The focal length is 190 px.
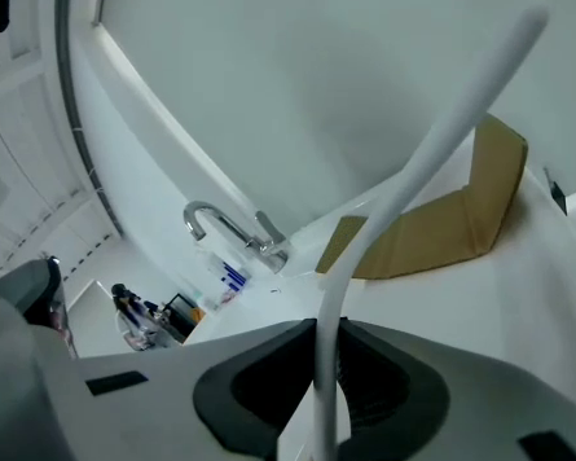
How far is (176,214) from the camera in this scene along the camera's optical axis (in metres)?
0.819

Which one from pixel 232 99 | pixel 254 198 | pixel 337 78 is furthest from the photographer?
pixel 254 198

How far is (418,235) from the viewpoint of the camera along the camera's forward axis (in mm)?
187

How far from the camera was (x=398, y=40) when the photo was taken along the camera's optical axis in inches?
8.68

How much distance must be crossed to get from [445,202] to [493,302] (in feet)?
0.437

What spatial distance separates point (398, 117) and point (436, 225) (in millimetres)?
282

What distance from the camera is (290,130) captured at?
48.1 cm

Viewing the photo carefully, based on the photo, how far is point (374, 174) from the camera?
44.2 cm

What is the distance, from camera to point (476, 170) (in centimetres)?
12.9

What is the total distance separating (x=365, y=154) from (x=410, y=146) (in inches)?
4.27

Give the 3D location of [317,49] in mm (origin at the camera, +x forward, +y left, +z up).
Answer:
(308, -44, 371)

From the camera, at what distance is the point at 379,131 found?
0.363 metres

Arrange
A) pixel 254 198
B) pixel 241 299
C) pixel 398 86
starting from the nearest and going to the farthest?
pixel 398 86 → pixel 241 299 → pixel 254 198

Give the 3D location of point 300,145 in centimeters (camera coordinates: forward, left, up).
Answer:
(49.9, -2.9, 22.8)

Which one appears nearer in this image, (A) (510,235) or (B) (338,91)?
(A) (510,235)

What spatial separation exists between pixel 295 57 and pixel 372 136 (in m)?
0.249

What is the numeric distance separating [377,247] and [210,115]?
65.6 centimetres

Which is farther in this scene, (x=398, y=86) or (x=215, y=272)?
(x=215, y=272)

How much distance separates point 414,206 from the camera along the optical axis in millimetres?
221

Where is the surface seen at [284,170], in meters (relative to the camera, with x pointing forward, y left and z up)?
(0.589, 0.015, 0.185)

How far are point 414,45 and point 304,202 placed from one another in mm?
513

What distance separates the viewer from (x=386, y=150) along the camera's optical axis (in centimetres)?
38.4
